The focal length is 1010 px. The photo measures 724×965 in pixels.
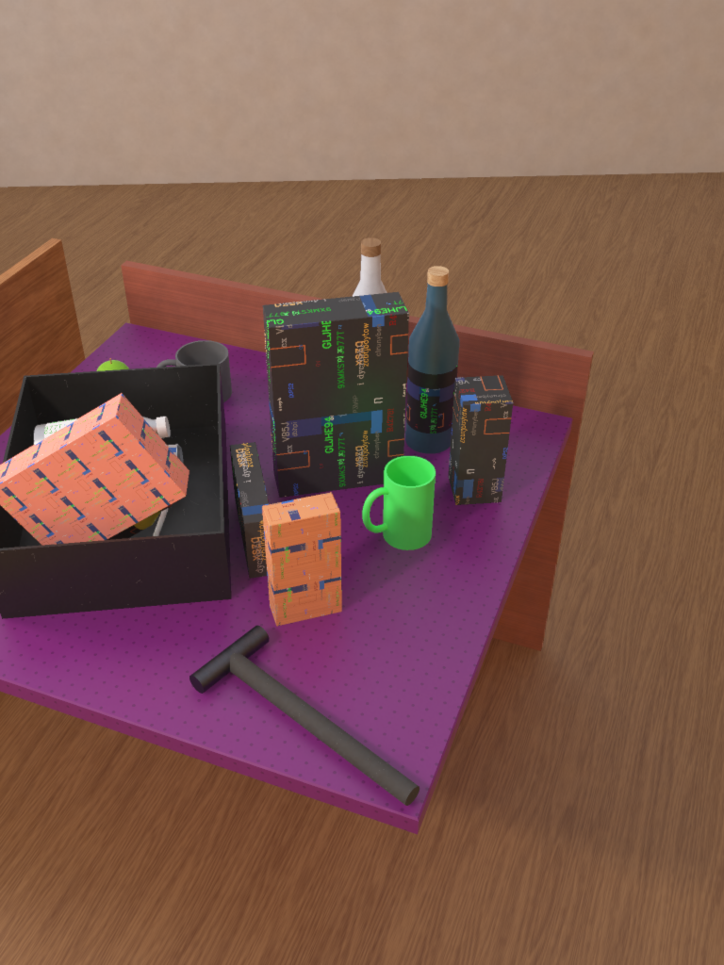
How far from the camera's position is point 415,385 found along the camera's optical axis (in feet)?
5.053

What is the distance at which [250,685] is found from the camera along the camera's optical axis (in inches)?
48.41

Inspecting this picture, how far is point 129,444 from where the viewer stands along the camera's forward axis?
125.6 cm

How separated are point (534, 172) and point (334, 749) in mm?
3299

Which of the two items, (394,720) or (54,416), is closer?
(394,720)

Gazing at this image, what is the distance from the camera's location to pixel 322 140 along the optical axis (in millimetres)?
3862

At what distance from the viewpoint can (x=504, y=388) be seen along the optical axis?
4.678 feet

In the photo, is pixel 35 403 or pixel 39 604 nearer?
pixel 39 604

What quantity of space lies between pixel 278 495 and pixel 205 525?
0.410 ft

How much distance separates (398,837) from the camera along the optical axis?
5.770 feet

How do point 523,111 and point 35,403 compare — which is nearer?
point 35,403

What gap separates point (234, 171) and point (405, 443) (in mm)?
2619

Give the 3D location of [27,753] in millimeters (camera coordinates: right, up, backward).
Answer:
(-624, -506, -1890)

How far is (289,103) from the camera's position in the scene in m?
3.765

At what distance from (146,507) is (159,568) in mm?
81

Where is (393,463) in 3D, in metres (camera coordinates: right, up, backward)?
(0.044, 0.027, -1.410)

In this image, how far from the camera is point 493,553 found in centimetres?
143.0
